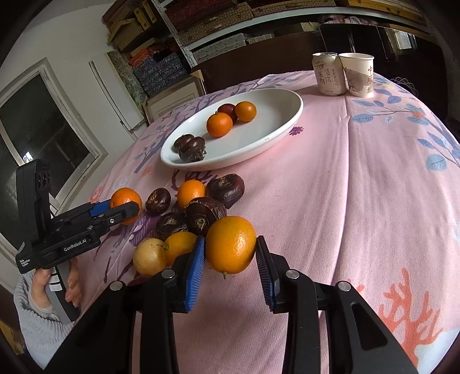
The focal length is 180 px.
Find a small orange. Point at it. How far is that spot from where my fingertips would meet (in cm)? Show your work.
Where the fingertips would meet: pixel (232, 245), depth ≈ 12.9 cm
Small orange: pixel (219, 124), depth ≈ 27.1 cm
Ahead = object depth − fingertip depth = 27.1 − 12.9 = 14.2 cm
Right of the fingertips ≈ -2.0 cm
Down from the fingertips ≈ -15.4 cm
Straight-line distance = √(ahead² + right² + down²) = √(14.2² + (-2.0)² + (-15.4)²) = 21.0 cm
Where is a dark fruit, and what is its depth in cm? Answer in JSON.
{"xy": [227, 190], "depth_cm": 18.0}
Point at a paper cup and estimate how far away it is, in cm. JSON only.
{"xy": [361, 87], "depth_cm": 21.5}
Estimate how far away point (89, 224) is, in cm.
13.3
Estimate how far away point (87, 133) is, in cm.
99.6
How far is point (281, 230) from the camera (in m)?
0.149
